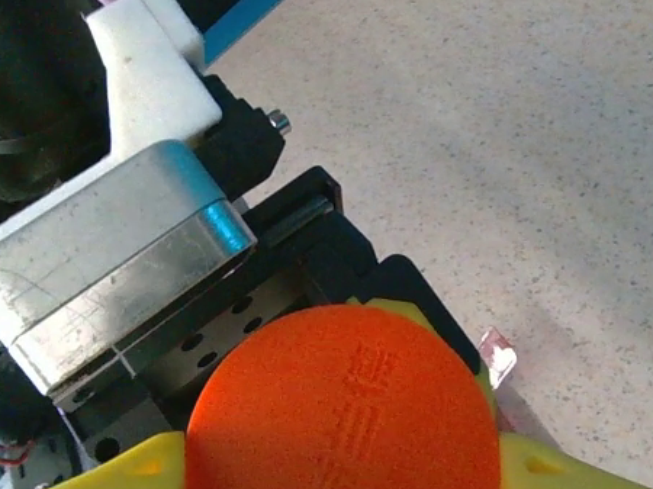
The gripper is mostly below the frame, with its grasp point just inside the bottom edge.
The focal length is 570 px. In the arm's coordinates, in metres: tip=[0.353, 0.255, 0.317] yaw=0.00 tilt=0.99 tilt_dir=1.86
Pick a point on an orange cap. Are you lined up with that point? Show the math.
Orange cap: pixel (343, 451)
Going straight down, the gripper lands at: (345, 472)
Offset right in the image ≈ 0.004 m
Offset up in the image ≈ 0.002 m
Image right, in the arm's axes = (cos(yaw), sin(yaw)) = (cos(0.00), sin(0.00)) = (1.000, 0.000)
Image up, in the arm's axes = (-sin(yaw), cos(yaw)) = (0.000, 1.000)
Move = offset right × image right + offset up × image up = 0.004 × (1.000, 0.000) + 0.002 × (0.000, 1.000) = (0.004, 0.002) m
New position = tip + move = (0.353, 0.255) + (0.004, 0.002) = (0.357, 0.257) m
Length of the move = √(0.004² + 0.002²) = 0.004 m
Lined up (within 0.02 m)? 0.004 < 0.02, so yes
